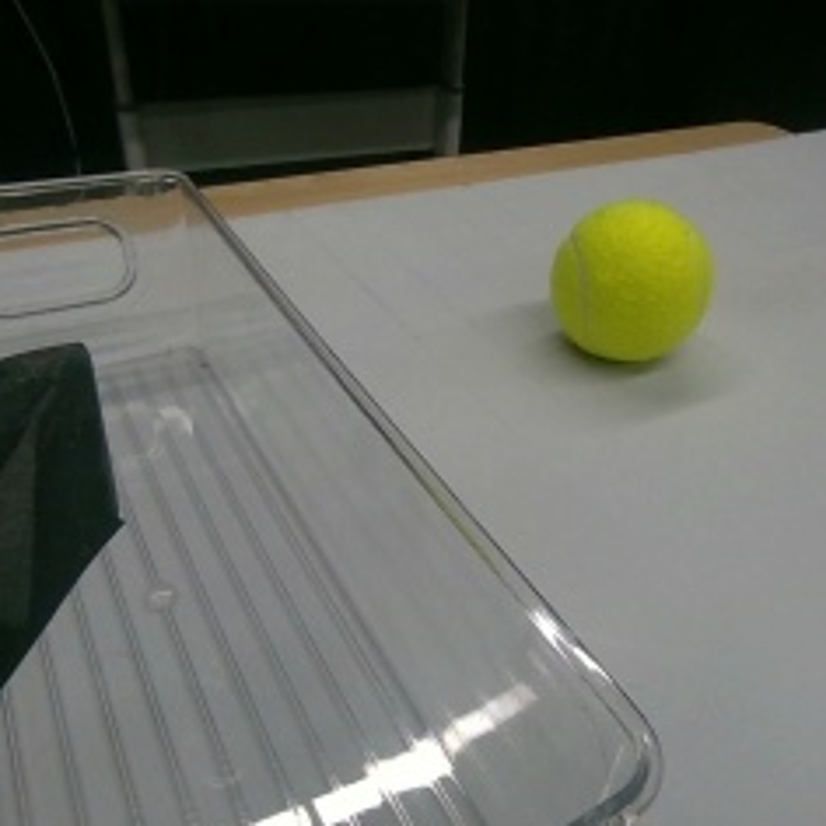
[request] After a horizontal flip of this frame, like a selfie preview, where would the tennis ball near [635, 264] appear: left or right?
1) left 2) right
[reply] 1)
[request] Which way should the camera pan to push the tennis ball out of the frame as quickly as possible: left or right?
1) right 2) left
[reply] 2)
